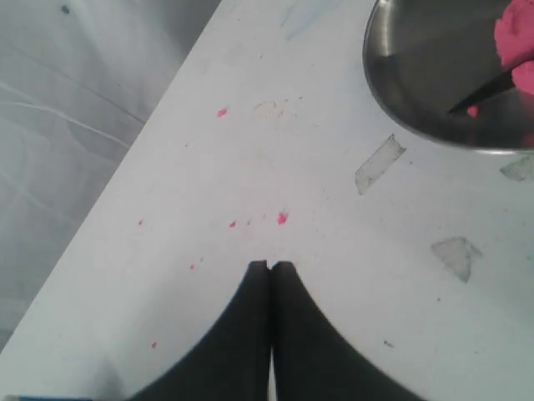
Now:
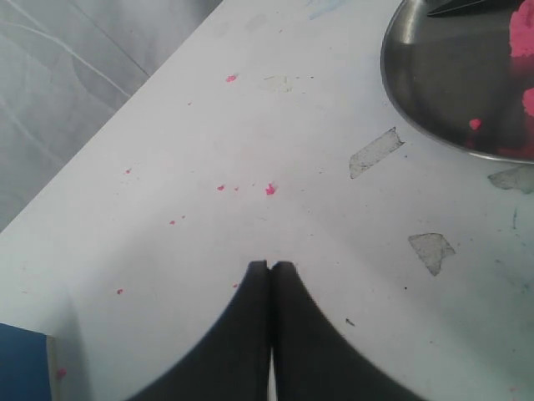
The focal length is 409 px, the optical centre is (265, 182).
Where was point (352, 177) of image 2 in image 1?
[361, 193]
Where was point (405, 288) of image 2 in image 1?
[438, 299]
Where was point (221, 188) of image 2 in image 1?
[233, 225]
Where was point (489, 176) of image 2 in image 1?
[501, 169]
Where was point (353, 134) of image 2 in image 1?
[353, 148]
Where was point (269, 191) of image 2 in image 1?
[280, 220]
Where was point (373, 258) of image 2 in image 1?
[398, 274]
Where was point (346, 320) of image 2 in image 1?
[384, 342]
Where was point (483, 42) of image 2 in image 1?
[465, 31]
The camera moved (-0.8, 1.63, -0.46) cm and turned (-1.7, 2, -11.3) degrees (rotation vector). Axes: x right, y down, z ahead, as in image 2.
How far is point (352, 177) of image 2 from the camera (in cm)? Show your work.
Same point in image 1: (361, 193)
Lens distortion: small
With the camera's turn undone = (361, 193) rotated by (1.7, -2, 11.3) degrees = (343, 198)
Disparity in y = 198 - 177 = 21 px
Pixels from centre = 198 - 182 = 16 px
Depth = (focal length * move down - pixels from centre * move ahead) / disparity = (409 * 1.63 - 16 * (-0.46)) / 21 = (666.67 - (-7.36)) / 21 = 674.03 / 21 = 32.1 cm
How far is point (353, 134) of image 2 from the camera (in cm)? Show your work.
Same point in image 1: (353, 148)
Lens distortion: small
With the camera's turn undone = (353, 148) rotated by (1.7, -2, 11.3) degrees = (345, 153)
Disparity in y = 153 - 134 = 19 px
Pixels from centre = 153 - 182 = -29 px
Depth = (focal length * move down - pixels from centre * move ahead) / disparity = (409 * 1.63 - (-29) * (-0.46)) / 19 = (666.67 - 13.34) / 19 = 653.33 / 19 = 34.4 cm
